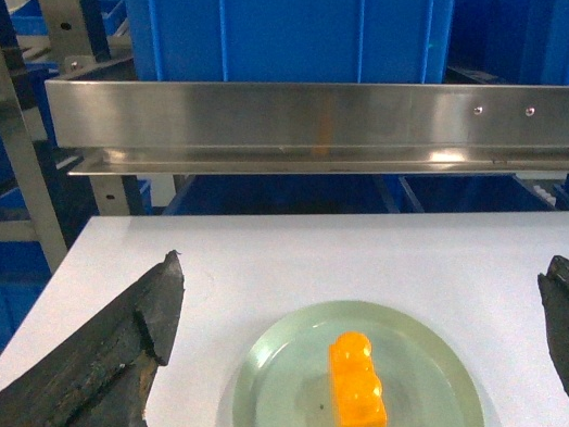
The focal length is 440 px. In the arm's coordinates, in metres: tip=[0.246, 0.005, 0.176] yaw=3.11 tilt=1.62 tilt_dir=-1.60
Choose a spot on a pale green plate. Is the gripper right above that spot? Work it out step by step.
Pale green plate: pixel (278, 377)
Spot straight below the gripper: below the image
Gap right in the image ≈ -0.040 m
Gap up in the image ≈ 0.156 m
Image right, in the arm's axes = (cos(yaw), sin(yaw)) = (cos(3.11), sin(3.11)) = (-1.000, 0.032)
Image up, in the arm's axes = (-sin(yaw), cos(yaw)) = (-0.032, -1.000)
Move = gap right × image right + gap up × image up = -0.040 × (-1.000, 0.032) + 0.156 × (-0.032, -1.000) = (0.035, -0.157) m
Target = tip + move = (0.246, 0.005) + (0.035, -0.157) = (0.281, -0.152) m
Distance to move = √(0.035² + (-0.157)²) = 0.161 m
Lined up (within 0.02 m)? 0.161 ≥ 0.02, so no
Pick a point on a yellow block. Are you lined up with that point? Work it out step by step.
Yellow block: pixel (355, 381)
Spot straight below the gripper: below the image
Gap right in the image ≈ 0.017 m
Gap up in the image ≈ 0.122 m
Image right, in the arm's axes = (cos(yaw), sin(yaw)) = (cos(3.11), sin(3.11)) = (-1.000, 0.032)
Image up, in the arm's axes = (-sin(yaw), cos(yaw)) = (-0.032, -1.000)
Move = gap right × image right + gap up × image up = 0.017 × (-1.000, 0.032) + 0.122 × (-0.032, -1.000) = (-0.021, -0.121) m
Target = tip + move = (0.246, 0.005) + (-0.021, -0.121) = (0.225, -0.116) m
Distance to move = √((-0.021)² + (-0.121)²) = 0.123 m
Lined up (within 0.02 m)? 0.123 ≥ 0.02, so no
